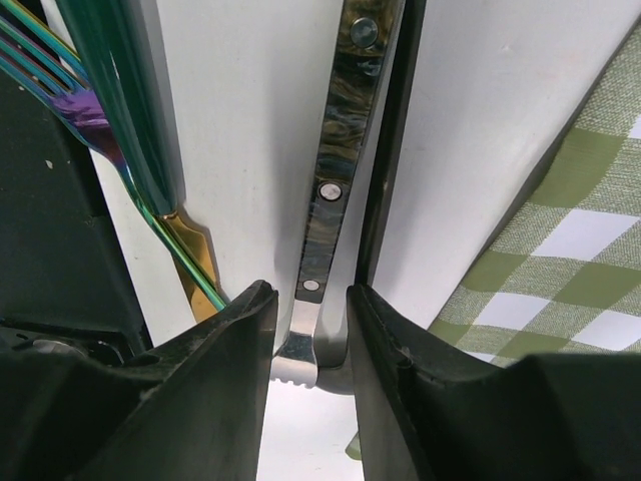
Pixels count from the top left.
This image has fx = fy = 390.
Prompt: Work out how far pixel (633, 337) is from the camera's viewpoint.
1: 0.104 m
2: 0.282 m
3: 0.172 m
Response: 3

Prompt: Work out how far pixel (25, 80) is from the camera's viewpoint.
1: 0.039 m
2: 0.108 m
3: 0.065 m
4: 0.179 m
Response: 2

Prompt: Work out how far pixel (22, 139) is from the camera's viewpoint.
1: 0.260 m
2: 1.033 m
3: 0.519 m
4: 0.131 m
Response: 4

Prompt: Work out how far pixel (538, 337) is from the camera's viewpoint.
1: 0.049 m
2: 0.181 m
3: 0.025 m
4: 0.094 m
Response: 2

Prompt: Work out how far pixel (566, 435) is from the camera's viewpoint.
1: 0.019 m
2: 0.013 m
3: 0.029 m
4: 0.008 m
Response: 3

Prompt: Work out how far pixel (601, 321) is from the camera's viewpoint.
1: 0.167 m
2: 0.077 m
Response: 1

Prompt: How far does the camera sit from pixel (25, 177)?
1: 0.072 m
2: 0.143 m
Response: 2

Prompt: Please compute the straight-line distance between pixel (566, 435) and pixel (25, 80).
1: 0.140 m
2: 0.494 m
3: 0.074 m
4: 0.263 m
Response: 1

